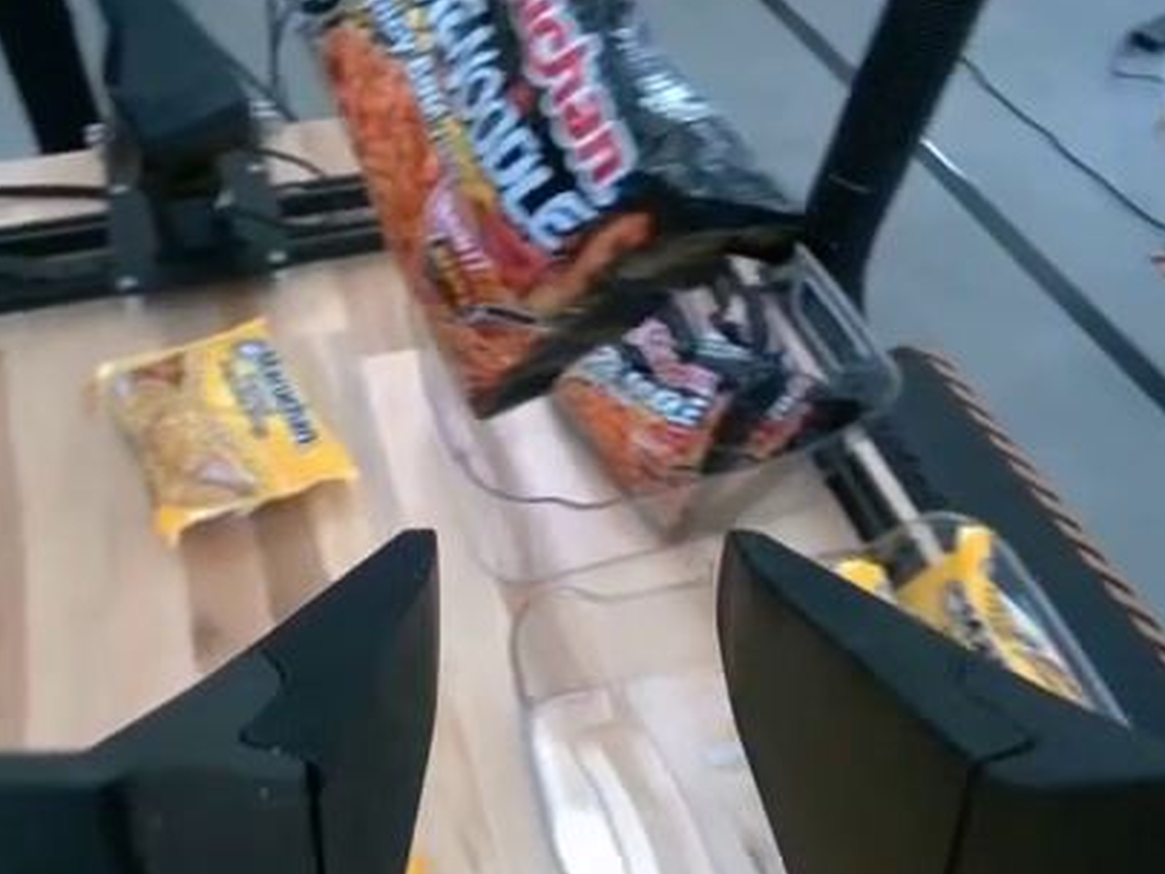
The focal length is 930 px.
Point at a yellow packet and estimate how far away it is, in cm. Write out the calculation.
Position in the image: (237, 447)
Opposite edges: (138, 453), (300, 395)
Size in pixels = sqrt((300 - 138)^2 + (453 - 395)^2) = 172 px
True size: about 10.3 cm
Depth = focal length * true size / size in pixels = 930 * 10.3 / 172 = 55.7 cm
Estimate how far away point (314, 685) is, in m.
0.07
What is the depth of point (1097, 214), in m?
2.03
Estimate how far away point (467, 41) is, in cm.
24.3
